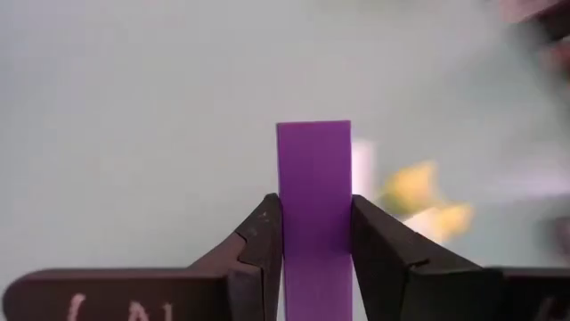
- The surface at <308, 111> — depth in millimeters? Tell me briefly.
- Estimated at 236 millimetres.
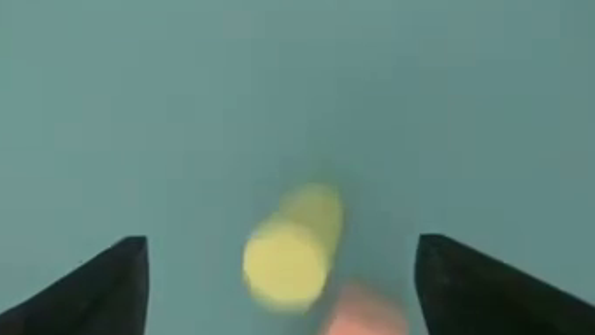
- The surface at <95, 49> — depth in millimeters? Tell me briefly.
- Estimated at 241 millimetres.
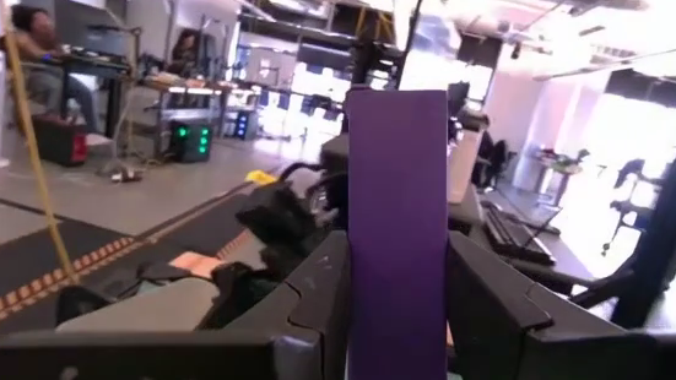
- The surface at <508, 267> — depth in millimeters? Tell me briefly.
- Estimated at 81 millimetres.
